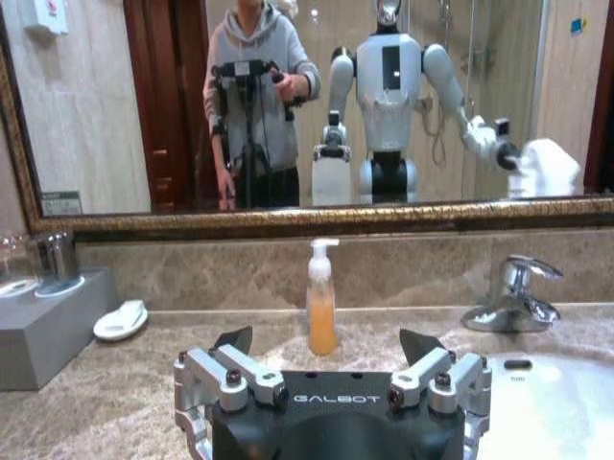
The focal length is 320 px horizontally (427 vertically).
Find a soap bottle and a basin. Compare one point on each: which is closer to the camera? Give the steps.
Soap bottle: pixel (320, 292), depth ≈ 49.2 cm
Basin: pixel (553, 402), depth ≈ 39.9 cm
Compare the depths: 39.9 < 49.2
Answer: basin
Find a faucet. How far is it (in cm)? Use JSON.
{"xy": [512, 310], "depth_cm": 50.5}
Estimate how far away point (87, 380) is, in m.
0.468
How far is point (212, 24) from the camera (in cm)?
158.7
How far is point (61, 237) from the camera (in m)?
0.541
